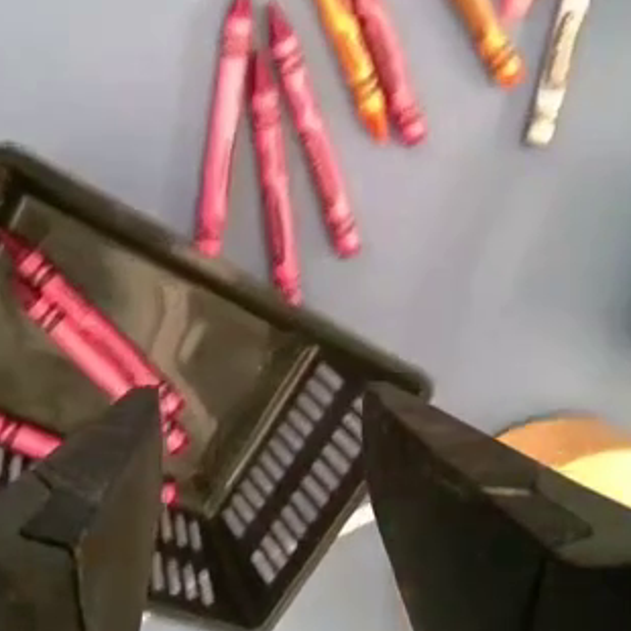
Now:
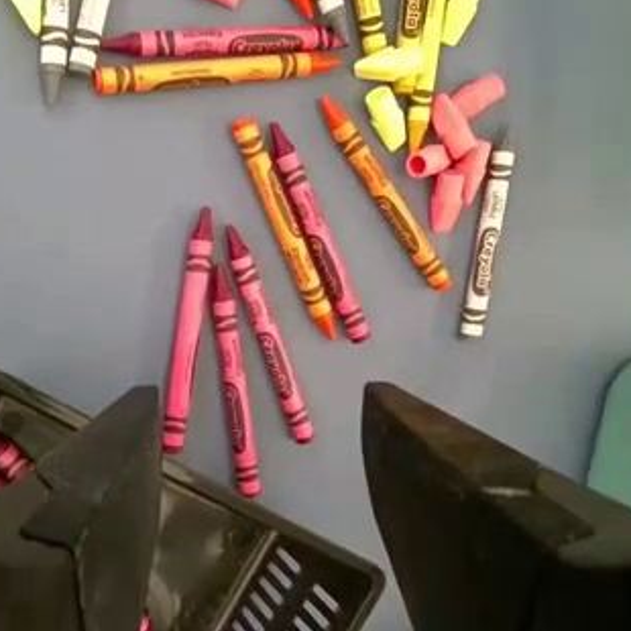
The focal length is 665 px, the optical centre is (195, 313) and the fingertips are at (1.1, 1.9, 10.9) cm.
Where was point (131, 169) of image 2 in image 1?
out of view
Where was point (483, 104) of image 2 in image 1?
out of view
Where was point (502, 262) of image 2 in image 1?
[581, 54]
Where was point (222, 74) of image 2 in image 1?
out of view
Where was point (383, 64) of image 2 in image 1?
out of view
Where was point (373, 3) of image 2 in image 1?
out of view
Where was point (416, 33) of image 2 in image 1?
out of view
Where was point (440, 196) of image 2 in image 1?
out of view
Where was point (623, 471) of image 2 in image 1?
out of view
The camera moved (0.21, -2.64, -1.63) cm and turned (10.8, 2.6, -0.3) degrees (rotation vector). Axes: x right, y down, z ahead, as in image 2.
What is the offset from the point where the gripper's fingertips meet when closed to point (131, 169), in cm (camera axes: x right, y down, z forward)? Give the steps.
Match in image 1: out of view, so can't triangulate
Depth by eye: about 23.5 cm
Right of the camera = (x - centre x) * depth / focal length = (131 - 195) * 23.5 / 665 = -2.3 cm
Down from the camera = (y - centre y) * depth / focal length = (169 - 313) * 23.5 / 665 = -5.1 cm
From the fingertips = (right, down, depth) - fingertips = (-2.3, -5.1, 23.5) - (1.1, 1.9, 10.9) = (-3.4, -7.0, 12.6) cm
Between the fingers? no
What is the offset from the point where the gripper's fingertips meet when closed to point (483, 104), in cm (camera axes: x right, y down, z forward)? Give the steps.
Match in image 1: out of view, so can't triangulate
Depth by eye: about 26.2 cm
Right of the camera = (x - centre x) * depth / focal length = (483 - 195) * 26.2 / 665 = 11.3 cm
Down from the camera = (y - centre y) * depth / focal length = (104 - 313) * 26.2 / 665 = -8.2 cm
From the fingertips = (right, down, depth) - fingertips = (11.3, -8.2, 26.2) - (1.1, 1.9, 10.9) = (10.2, -10.1, 15.3) cm
Between the fingers? no
